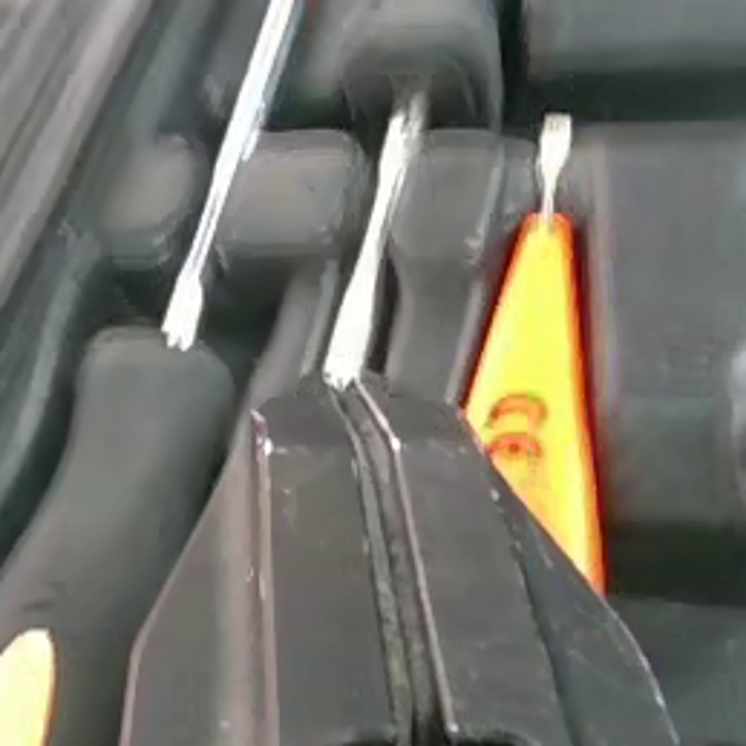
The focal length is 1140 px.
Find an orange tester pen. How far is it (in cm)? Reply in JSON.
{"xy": [534, 381], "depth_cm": 11.0}
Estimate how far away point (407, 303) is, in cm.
12.7
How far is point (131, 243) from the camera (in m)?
0.147
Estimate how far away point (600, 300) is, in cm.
11.6
